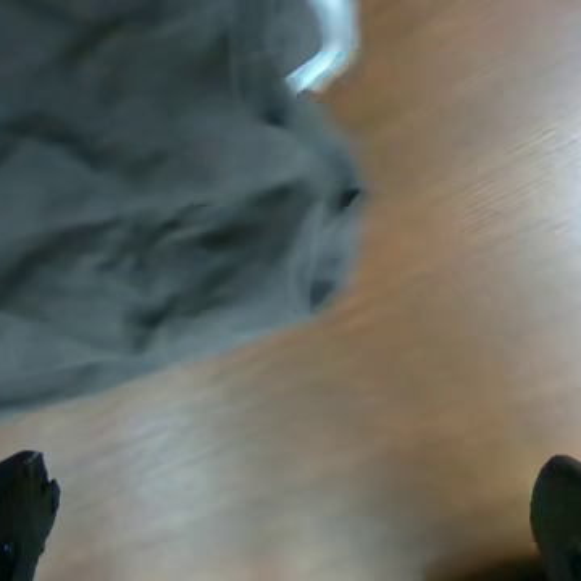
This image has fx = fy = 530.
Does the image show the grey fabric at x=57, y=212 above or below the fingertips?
above
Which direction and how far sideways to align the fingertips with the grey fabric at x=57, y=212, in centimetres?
left: 9.2 cm
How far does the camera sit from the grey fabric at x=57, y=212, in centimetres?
20.2 cm
